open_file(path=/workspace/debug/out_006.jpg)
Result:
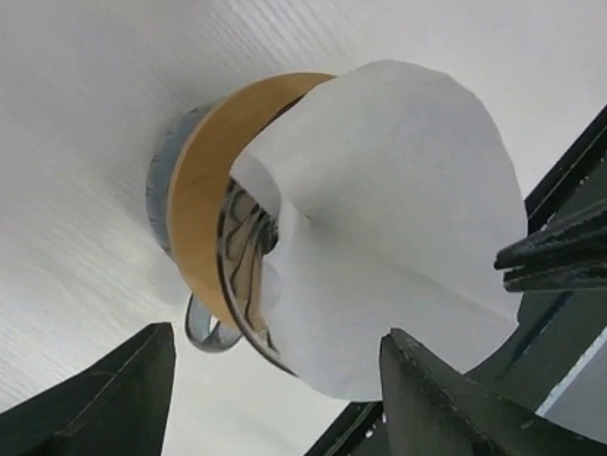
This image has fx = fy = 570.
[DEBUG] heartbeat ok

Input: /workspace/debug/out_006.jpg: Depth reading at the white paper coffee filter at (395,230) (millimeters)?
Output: About 204 millimetres.
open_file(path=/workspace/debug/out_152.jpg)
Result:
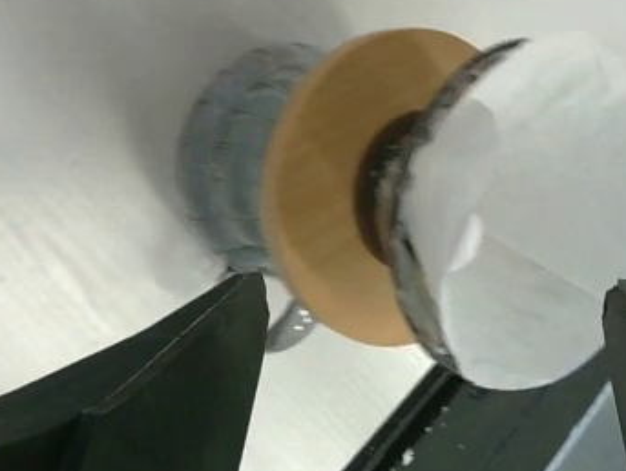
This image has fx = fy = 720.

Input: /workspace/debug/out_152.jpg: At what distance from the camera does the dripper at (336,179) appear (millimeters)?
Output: About 245 millimetres.
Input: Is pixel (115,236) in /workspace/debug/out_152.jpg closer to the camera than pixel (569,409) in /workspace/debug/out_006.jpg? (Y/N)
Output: Y.
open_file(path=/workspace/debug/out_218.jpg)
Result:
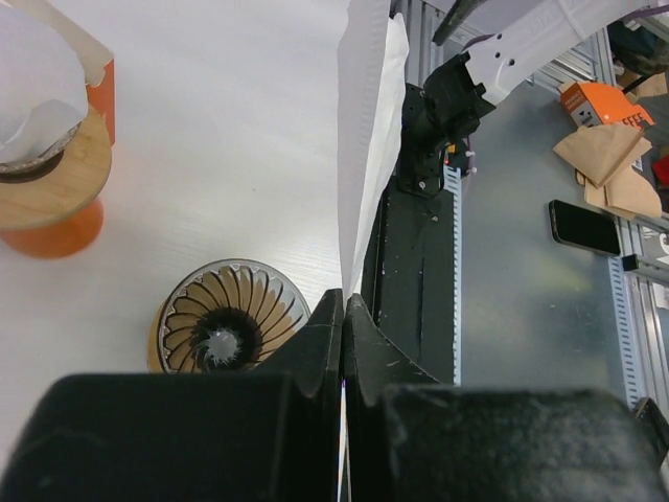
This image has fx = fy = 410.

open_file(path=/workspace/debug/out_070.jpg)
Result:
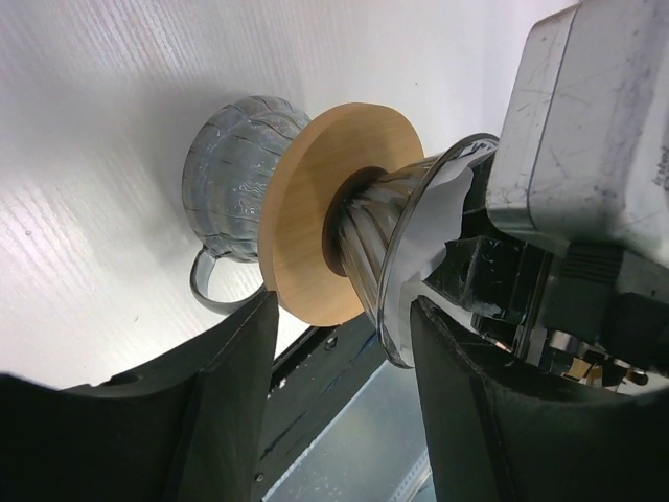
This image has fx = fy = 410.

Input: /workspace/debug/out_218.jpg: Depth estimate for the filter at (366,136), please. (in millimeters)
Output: About 125 millimetres.
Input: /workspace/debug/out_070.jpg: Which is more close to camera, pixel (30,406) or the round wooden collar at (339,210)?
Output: Pixel (30,406).
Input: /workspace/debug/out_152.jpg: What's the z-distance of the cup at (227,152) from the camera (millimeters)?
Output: About 292 millimetres.
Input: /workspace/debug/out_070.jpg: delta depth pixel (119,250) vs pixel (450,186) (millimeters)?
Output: About 90 millimetres.
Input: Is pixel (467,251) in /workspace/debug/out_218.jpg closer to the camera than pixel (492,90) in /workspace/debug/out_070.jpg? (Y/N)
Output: N.
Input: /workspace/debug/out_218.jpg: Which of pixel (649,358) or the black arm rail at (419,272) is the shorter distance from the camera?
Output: The black arm rail at (419,272).
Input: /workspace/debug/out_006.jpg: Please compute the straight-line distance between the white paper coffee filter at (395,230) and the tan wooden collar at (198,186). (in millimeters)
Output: About 82 millimetres.
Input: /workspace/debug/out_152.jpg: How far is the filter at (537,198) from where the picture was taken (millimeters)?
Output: About 199 millimetres.
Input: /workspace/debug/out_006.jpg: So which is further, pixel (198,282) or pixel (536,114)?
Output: Pixel (536,114).
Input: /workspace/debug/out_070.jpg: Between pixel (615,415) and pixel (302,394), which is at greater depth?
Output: Pixel (302,394).
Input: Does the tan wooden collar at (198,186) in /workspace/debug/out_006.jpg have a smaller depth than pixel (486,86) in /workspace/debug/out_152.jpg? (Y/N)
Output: N.
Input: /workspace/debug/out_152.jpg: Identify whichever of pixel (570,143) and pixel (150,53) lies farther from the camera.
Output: Pixel (150,53).
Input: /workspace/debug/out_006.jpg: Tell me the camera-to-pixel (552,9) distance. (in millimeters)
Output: About 408 millimetres.
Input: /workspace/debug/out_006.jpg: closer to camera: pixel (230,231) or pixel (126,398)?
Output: Pixel (126,398).
